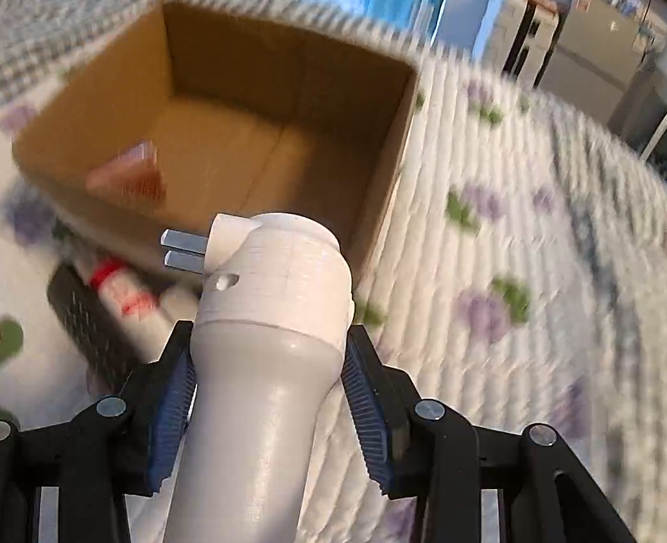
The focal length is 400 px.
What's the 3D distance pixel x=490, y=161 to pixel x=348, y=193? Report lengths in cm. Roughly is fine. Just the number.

16

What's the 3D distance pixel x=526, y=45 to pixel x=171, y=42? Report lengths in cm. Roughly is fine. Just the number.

152

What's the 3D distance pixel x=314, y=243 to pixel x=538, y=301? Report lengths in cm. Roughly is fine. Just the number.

22

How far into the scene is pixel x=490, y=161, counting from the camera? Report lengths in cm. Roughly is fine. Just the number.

35

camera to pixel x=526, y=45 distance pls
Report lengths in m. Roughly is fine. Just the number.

1.26

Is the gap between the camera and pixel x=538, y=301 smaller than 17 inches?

yep

